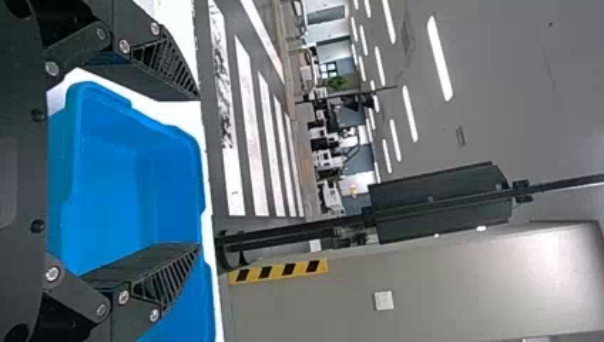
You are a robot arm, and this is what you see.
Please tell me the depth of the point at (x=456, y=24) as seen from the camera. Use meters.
It's roughly 3.807 meters from the lens.
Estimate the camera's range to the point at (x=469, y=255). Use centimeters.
222.0 centimeters, roughly.
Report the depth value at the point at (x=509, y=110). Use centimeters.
The point at (x=509, y=110) sits about 303.6 centimeters away.
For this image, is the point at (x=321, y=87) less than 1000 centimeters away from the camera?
yes
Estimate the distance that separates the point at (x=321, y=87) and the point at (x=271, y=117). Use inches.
Close to 125.7 inches.
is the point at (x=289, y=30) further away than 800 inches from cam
no
